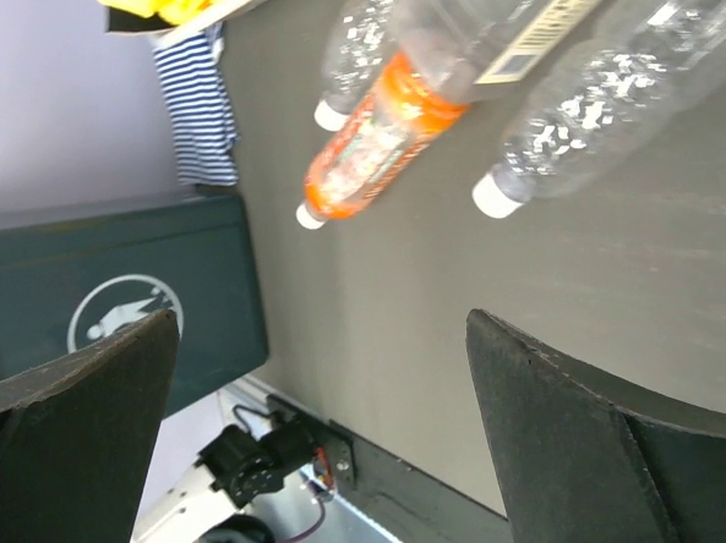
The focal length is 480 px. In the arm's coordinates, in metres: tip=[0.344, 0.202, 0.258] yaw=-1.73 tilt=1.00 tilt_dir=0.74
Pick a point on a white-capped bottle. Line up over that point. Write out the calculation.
White-capped bottle: pixel (654, 60)
Where the gripper would land: (625, 210)
Offset right in the image ≈ 0.017 m
Offset up in the image ≈ 0.084 m
Image right, in the arm's axes = (cos(yaw), sin(yaw)) = (cos(-1.73), sin(-1.73)) = (-0.159, -0.987)
Image up, in the arm's axes = (-sin(yaw), cos(yaw)) = (0.987, -0.159)
Move = offset right × image right + offset up × image up = 0.017 × (-0.159, -0.987) + 0.084 × (0.987, -0.159) = (0.080, -0.030) m
New position = tip + move = (0.344, 0.202) + (0.080, -0.030) = (0.424, 0.172) m
Length of the move = √(0.080² + (-0.030)²) = 0.085 m
Lined up already (within 0.02 m)? 0.085 ≥ 0.02, so no
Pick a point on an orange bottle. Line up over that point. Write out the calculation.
Orange bottle: pixel (400, 115)
Where the gripper would land: (625, 210)
Offset right in the image ≈ -0.135 m
Offset up in the image ≈ 0.052 m
Image right, in the arm's axes = (cos(yaw), sin(yaw)) = (cos(-1.73), sin(-1.73)) = (-0.159, -0.987)
Image up, in the arm's axes = (-sin(yaw), cos(yaw)) = (0.987, -0.159)
Move = offset right × image right + offset up × image up = -0.135 × (-0.159, -0.987) + 0.052 × (0.987, -0.159) = (0.073, 0.125) m
New position = tip + move = (0.344, 0.202) + (0.073, 0.125) = (0.417, 0.327) m
Length of the move = √(0.073² + 0.125²) = 0.145 m
Lined up already (within 0.02 m)? 0.145 ≥ 0.02, so no
